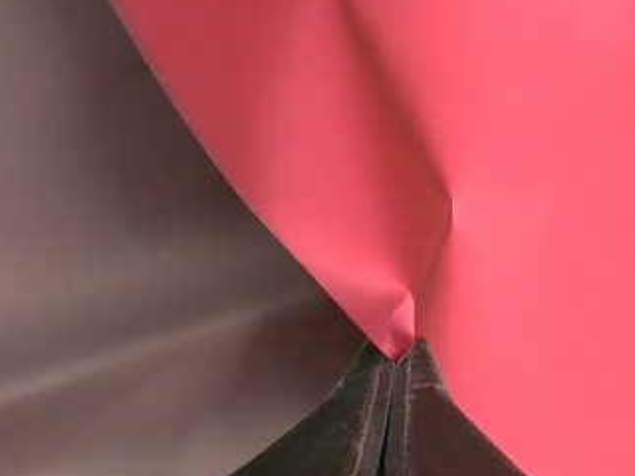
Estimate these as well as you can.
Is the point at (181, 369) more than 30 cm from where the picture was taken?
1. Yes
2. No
2. No
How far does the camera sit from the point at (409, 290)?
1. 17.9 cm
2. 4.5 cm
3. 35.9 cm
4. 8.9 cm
1. 17.9 cm
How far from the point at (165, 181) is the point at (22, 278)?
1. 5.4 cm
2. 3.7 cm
2. 3.7 cm
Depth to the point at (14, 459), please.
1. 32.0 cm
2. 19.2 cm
2. 19.2 cm
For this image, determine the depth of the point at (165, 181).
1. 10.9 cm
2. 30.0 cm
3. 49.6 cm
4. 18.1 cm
4. 18.1 cm
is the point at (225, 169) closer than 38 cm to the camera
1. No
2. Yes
2. Yes
